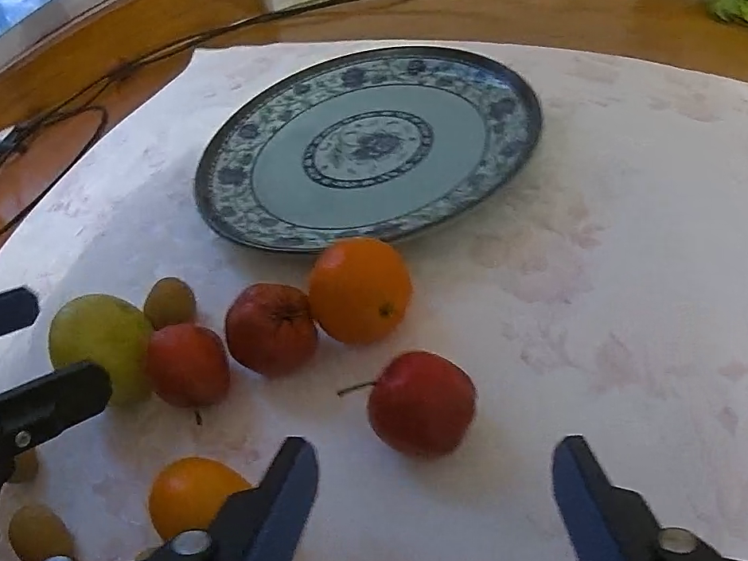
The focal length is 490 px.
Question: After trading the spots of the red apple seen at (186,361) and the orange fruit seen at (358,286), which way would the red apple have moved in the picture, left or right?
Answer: right

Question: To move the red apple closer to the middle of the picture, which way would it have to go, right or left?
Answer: right

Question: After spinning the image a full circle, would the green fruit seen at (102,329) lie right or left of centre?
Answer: left

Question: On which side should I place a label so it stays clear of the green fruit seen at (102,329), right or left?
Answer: right

